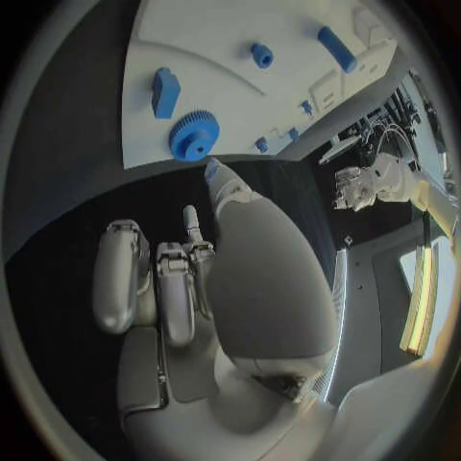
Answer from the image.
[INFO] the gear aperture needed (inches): 2.2
